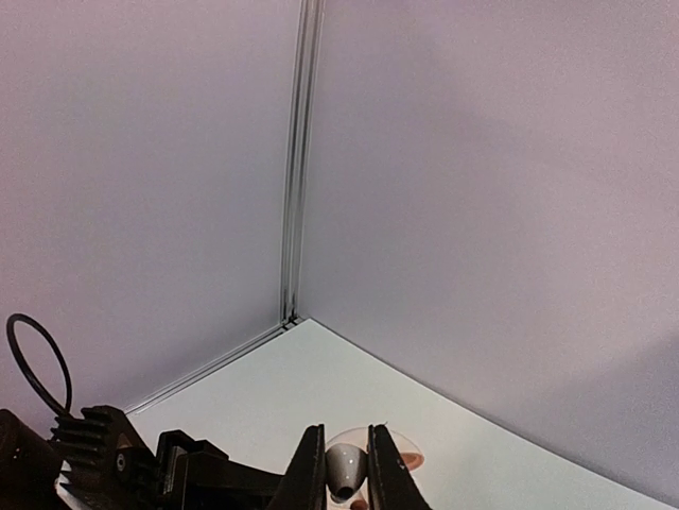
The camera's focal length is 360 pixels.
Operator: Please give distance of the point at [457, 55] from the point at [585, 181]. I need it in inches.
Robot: about 10.2 inches
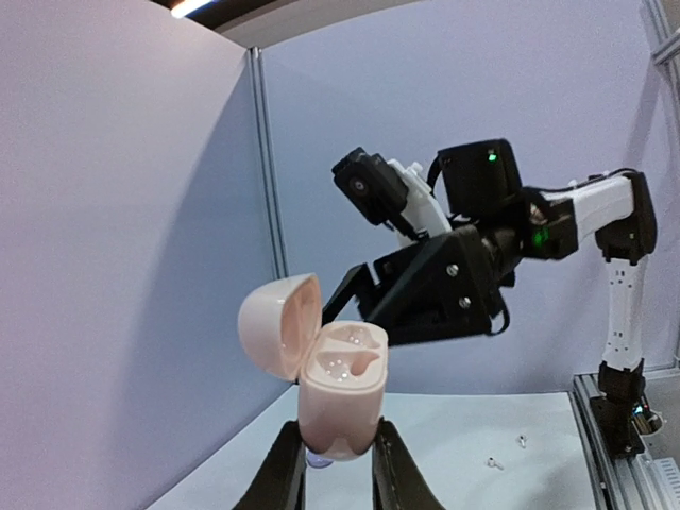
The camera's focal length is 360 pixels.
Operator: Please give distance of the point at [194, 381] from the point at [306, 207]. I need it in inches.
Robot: about 19.6 inches
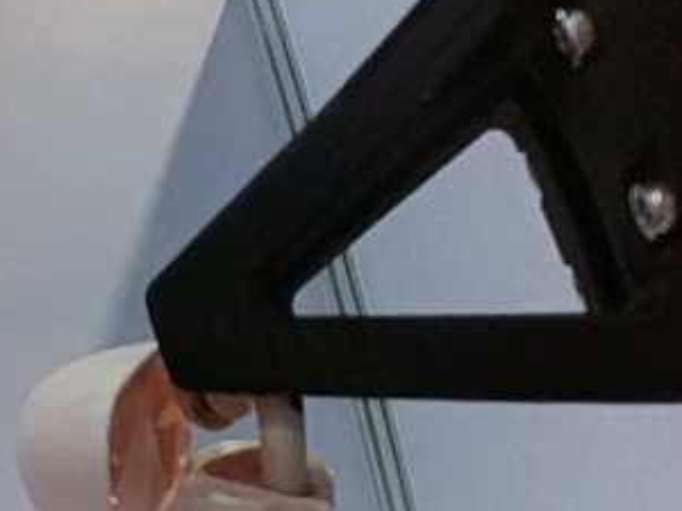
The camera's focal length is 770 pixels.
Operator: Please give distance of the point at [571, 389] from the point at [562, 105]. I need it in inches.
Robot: about 1.3 inches
